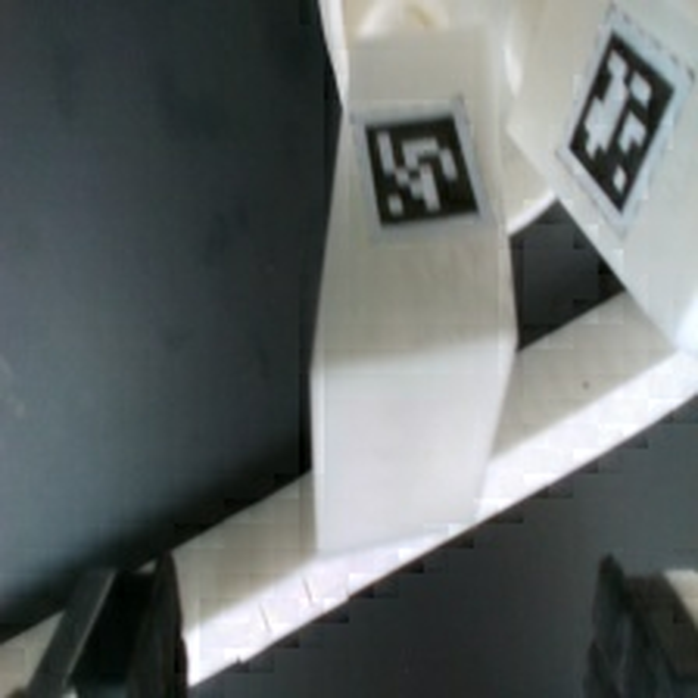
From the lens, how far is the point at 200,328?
19.9 centimetres

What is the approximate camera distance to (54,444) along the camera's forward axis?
0.205 meters

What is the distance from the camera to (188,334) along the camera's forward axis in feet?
0.653

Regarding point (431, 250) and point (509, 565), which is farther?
point (509, 565)

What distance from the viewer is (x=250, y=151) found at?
0.178 metres

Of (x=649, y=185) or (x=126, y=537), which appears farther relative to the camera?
(x=126, y=537)

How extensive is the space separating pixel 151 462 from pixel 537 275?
0.176 metres

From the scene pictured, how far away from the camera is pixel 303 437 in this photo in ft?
0.745

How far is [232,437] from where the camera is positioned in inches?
8.67

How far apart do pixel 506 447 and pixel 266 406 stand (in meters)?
0.104

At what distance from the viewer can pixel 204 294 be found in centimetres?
19.4

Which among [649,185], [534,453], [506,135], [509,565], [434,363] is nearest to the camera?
[434,363]

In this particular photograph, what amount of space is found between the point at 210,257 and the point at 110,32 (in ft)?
0.176

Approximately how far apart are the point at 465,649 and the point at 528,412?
0.130 meters

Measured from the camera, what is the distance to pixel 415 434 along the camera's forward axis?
0.091m

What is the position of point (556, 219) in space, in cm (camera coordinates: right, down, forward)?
(8.6, -3.0, 21.0)

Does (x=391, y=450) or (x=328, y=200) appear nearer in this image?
(x=391, y=450)

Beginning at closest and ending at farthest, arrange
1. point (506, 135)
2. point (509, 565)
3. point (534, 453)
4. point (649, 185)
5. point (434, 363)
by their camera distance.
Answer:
point (434, 363), point (649, 185), point (506, 135), point (534, 453), point (509, 565)

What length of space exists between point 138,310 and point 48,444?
5.5 centimetres

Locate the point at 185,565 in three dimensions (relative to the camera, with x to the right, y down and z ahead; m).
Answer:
(-0.078, 0.058, 0.229)

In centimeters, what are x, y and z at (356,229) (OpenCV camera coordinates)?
(0.1, -1.3, 9.6)

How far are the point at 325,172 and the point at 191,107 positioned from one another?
49 millimetres

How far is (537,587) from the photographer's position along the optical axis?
29.7 cm
